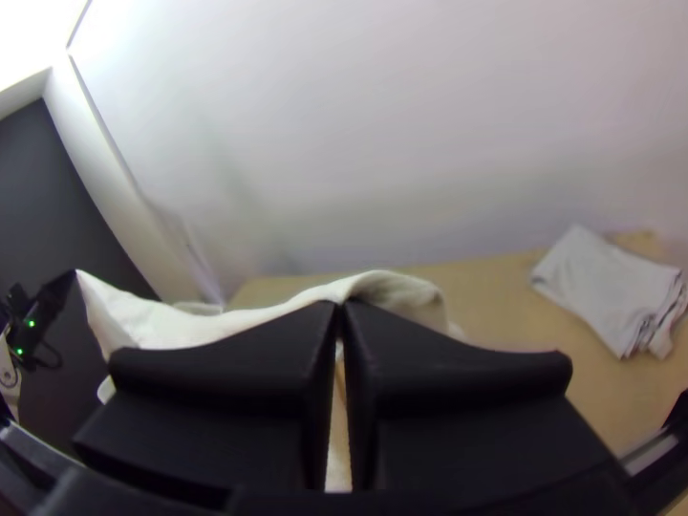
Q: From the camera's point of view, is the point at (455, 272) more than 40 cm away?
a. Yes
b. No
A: a
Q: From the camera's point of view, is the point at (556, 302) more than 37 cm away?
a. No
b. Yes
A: b
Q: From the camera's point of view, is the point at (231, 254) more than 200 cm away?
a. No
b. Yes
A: a
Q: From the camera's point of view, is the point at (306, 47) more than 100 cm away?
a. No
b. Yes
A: a
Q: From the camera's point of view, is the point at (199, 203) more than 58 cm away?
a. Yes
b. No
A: a
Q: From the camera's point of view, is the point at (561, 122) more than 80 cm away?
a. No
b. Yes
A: a
